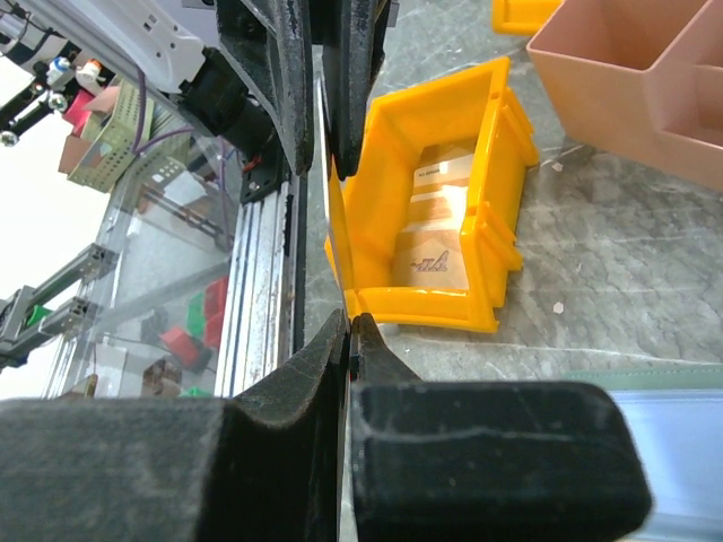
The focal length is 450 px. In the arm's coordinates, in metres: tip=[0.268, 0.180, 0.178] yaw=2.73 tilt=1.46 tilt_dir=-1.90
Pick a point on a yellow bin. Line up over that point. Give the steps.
Yellow bin: at (470, 104)
Going straight down, the gripper lands at: (530, 416)
Offset right in the image ≈ 0.014 m (measured in the arm's xy plane; from this camera angle, the point appears left of the landing spot)
Offset up in the image ≈ 0.215 m
Image right, in the arm's axes = (cos(yaw), sin(yaw)) = (cos(2.73), sin(2.73)) = (-0.916, 0.400)
Image up, in the arm's axes = (-sin(yaw), cos(yaw)) = (-0.400, -0.916)
Move = offset right × image right + offset up × image up = 0.014 × (-0.916, 0.400) + 0.215 × (-0.400, -0.916) = (-0.099, -0.191) m
New position = tip + move = (0.268, 0.180) + (-0.099, -0.191) = (0.169, -0.011) m
Length of the move = √((-0.099)² + (-0.191)²) = 0.215 m
Lined up before moving (within 0.02 m)? 0.215 ≥ 0.02, so no
